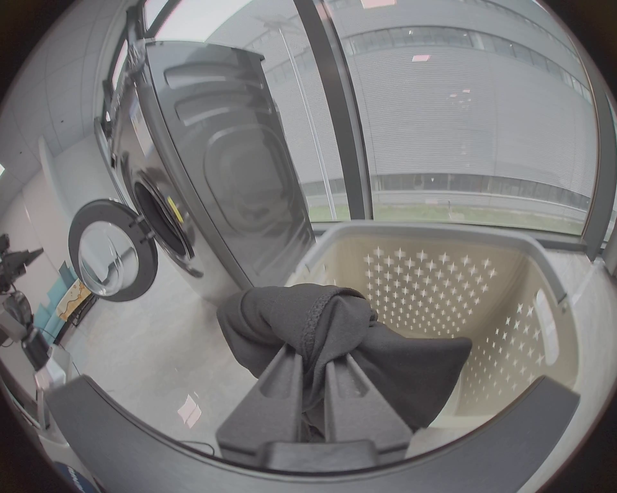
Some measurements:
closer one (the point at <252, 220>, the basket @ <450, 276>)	the basket @ <450, 276>
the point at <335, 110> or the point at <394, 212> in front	the point at <335, 110>
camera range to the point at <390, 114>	48 centimeters
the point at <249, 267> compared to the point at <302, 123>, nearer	the point at <249, 267>
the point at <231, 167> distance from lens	33 centimeters
